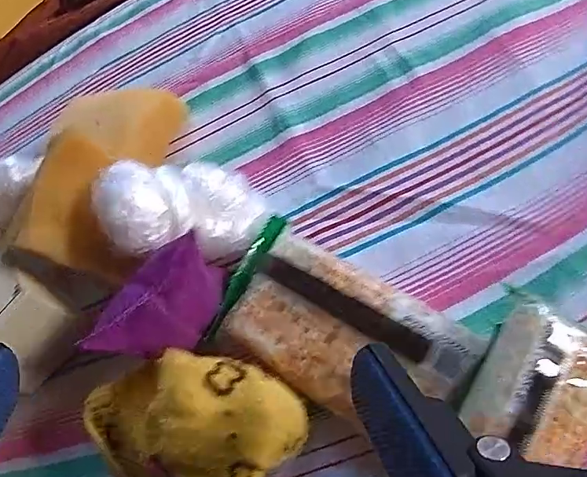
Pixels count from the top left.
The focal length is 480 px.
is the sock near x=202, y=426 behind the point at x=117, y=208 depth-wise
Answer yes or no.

no

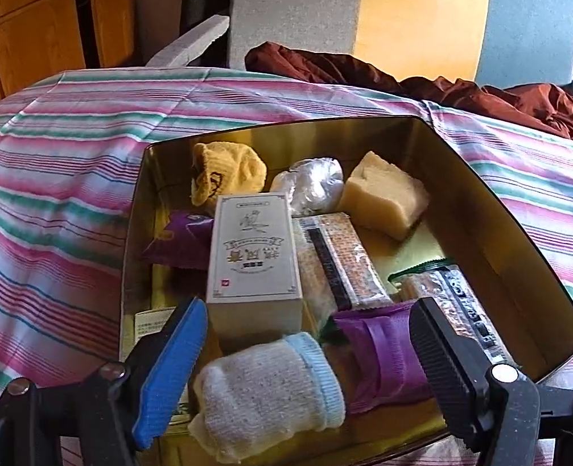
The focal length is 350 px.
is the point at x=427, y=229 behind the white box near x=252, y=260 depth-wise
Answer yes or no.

yes

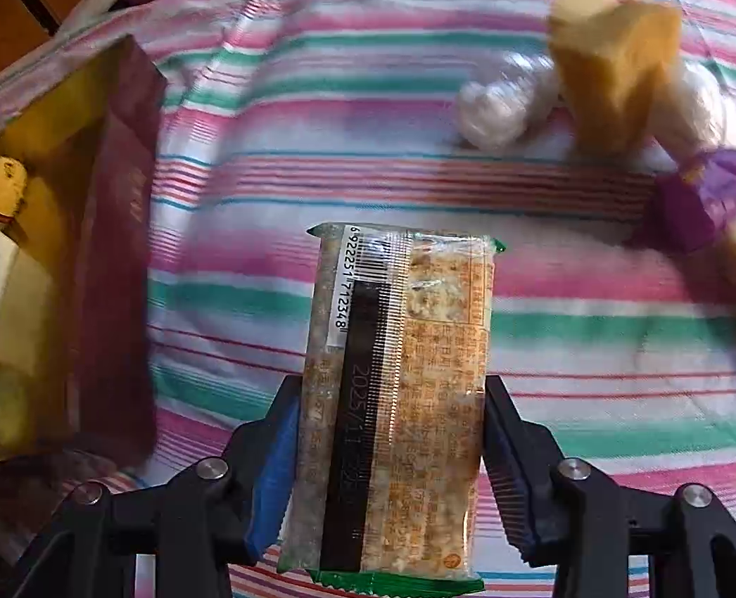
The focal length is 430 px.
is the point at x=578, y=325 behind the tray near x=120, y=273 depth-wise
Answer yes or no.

no

